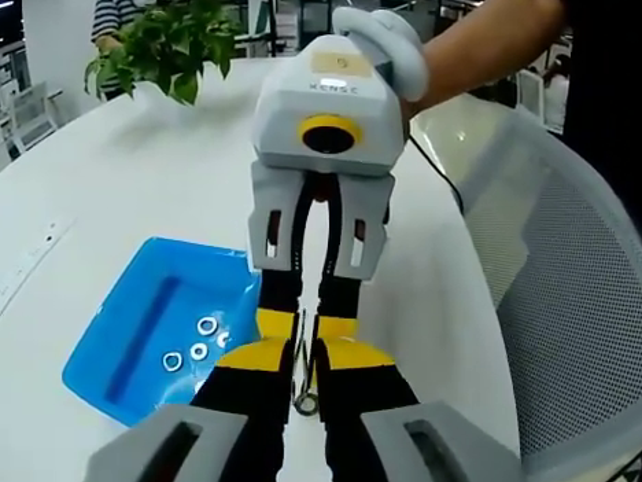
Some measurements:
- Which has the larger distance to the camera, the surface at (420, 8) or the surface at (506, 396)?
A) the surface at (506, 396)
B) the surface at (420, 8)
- B) the surface at (420, 8)
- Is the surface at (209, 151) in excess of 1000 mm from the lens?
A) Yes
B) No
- B) No
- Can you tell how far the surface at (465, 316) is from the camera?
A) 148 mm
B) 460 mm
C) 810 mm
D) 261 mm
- D) 261 mm
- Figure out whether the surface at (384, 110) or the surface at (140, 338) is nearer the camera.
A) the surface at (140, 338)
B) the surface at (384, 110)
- B) the surface at (384, 110)
